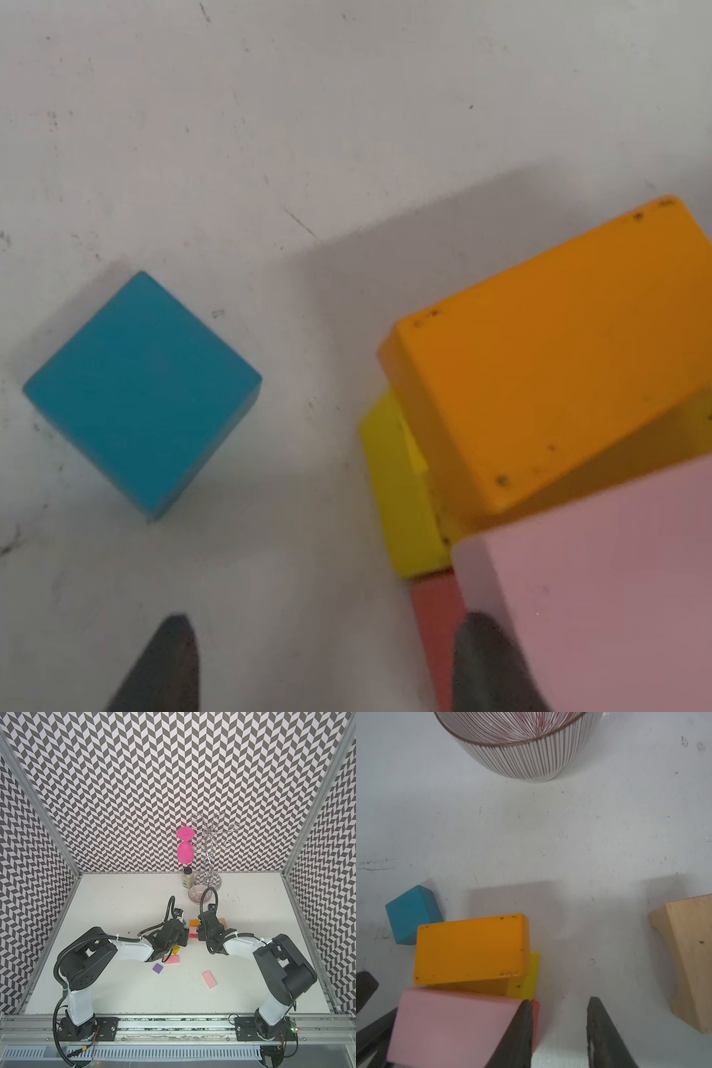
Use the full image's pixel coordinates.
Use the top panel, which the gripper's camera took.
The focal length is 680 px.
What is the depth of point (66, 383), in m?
0.119
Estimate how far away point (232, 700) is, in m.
0.116
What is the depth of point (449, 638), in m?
0.112
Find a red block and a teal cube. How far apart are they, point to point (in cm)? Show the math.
Red block: at (436, 633), depth ~ 11.8 cm
Teal cube: at (144, 395), depth ~ 12.0 cm
Gap in the image plane ~ 6.2 cm
Depth gap = 12.0 - 11.8 = 0.2 cm
Distance = sqrt(gap in the image plane**2 + depth gap**2) = sqrt(6.2**2 + 0.2**2) = 6.2 cm
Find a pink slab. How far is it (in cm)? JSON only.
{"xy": [692, 585], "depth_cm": 9.3}
